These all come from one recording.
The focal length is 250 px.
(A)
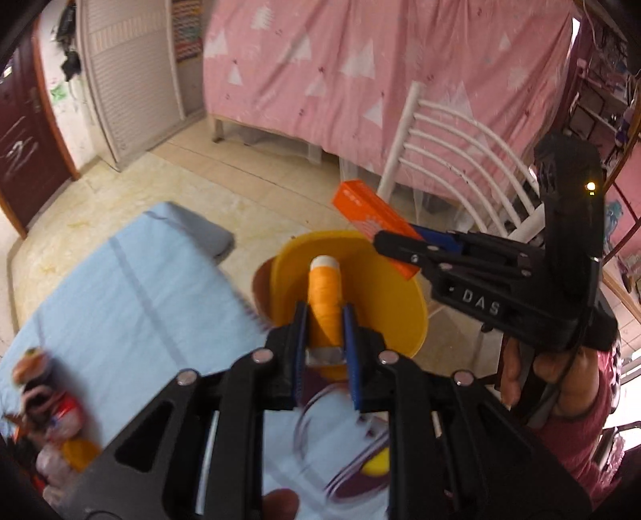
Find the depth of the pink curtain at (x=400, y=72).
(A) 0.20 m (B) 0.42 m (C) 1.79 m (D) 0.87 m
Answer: (D)
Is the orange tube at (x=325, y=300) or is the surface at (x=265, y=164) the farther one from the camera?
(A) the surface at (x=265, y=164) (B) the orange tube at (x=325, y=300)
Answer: (A)
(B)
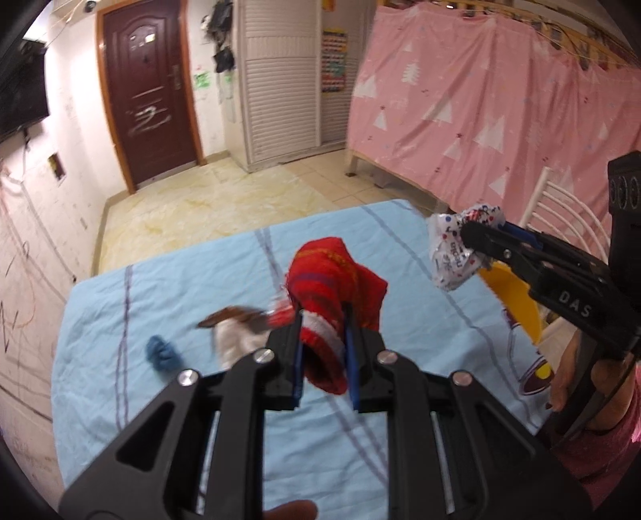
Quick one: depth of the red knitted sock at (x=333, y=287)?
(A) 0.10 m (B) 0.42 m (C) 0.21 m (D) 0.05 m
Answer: (A)
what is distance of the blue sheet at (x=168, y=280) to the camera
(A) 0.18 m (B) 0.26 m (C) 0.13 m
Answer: (B)
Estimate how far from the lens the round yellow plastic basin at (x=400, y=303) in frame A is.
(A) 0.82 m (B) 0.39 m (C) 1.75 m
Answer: (B)
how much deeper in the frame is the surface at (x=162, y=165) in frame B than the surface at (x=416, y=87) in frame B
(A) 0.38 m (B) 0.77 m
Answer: (B)
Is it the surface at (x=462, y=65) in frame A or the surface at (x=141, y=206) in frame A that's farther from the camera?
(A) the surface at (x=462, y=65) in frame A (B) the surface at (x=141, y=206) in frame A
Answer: (B)
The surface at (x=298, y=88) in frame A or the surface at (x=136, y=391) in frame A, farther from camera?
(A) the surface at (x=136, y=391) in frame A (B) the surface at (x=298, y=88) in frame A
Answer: (B)
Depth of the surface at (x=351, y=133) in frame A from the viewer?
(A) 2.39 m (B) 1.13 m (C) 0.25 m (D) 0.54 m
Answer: (B)
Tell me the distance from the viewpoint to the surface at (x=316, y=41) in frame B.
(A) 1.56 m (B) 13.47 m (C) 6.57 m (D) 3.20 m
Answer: (A)
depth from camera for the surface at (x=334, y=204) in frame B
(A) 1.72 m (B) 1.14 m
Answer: (A)
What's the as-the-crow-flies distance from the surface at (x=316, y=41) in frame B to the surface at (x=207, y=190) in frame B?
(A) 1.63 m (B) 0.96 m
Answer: (A)
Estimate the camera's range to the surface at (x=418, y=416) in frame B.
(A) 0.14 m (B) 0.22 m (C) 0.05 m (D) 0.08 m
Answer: (C)
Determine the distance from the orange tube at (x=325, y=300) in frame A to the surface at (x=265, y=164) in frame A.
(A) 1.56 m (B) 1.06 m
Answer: (A)
